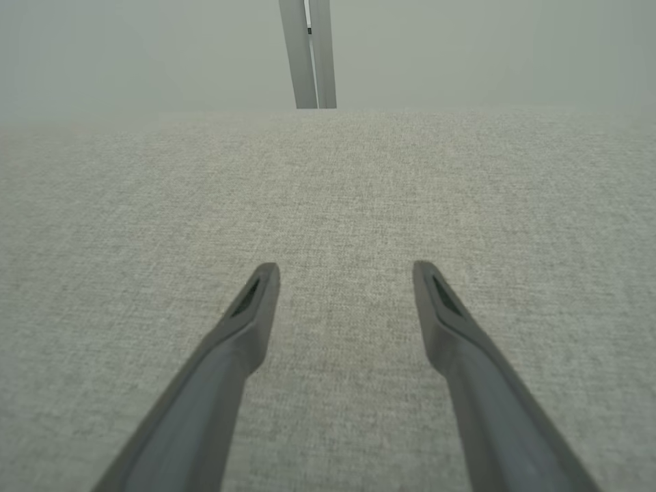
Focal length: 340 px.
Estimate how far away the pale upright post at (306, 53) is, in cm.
58.0
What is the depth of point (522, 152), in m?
0.198
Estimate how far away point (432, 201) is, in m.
0.164
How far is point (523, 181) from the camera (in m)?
0.173
